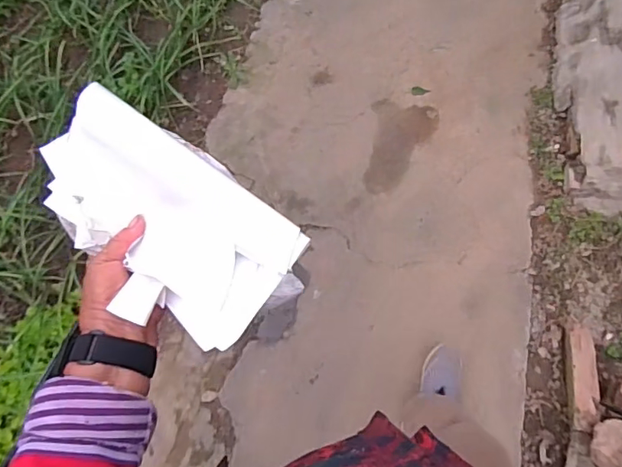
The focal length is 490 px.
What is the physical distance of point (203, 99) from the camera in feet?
4.68

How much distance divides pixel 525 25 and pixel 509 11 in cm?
7.0

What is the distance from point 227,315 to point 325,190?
0.97 meters

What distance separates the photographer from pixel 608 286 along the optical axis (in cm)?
126.5

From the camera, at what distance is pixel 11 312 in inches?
49.43

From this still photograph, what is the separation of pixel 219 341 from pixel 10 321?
107.9cm

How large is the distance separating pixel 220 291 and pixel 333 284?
0.88 metres

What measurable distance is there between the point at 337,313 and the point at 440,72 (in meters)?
0.78

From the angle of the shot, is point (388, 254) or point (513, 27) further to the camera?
point (513, 27)

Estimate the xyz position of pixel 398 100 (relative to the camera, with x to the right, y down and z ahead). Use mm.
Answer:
(262, -398, 1422)

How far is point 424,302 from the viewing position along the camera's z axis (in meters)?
1.27

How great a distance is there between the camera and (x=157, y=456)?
1.22 metres

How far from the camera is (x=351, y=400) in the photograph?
1215mm

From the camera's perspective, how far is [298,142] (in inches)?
54.64

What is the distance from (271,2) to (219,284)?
1.34 m

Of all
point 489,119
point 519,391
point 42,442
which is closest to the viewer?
point 42,442

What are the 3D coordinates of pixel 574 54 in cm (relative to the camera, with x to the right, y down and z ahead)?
(77.3, -52.4, 137.5)

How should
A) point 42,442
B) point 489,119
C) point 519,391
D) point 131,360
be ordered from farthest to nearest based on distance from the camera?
point 489,119 > point 519,391 > point 131,360 > point 42,442

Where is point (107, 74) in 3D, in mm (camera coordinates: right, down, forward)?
(-558, -439, 1314)

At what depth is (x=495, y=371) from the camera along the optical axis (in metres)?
1.23

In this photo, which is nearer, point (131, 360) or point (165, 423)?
point (131, 360)

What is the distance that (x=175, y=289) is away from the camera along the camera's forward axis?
0.43 metres

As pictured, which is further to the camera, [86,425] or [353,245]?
[353,245]
